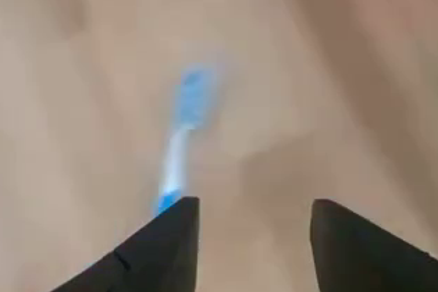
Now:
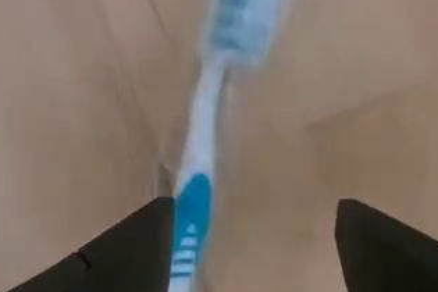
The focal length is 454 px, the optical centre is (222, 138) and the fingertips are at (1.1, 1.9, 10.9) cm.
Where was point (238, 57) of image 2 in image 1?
[192, 125]
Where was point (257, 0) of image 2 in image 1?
[201, 93]
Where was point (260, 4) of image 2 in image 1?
[202, 95]
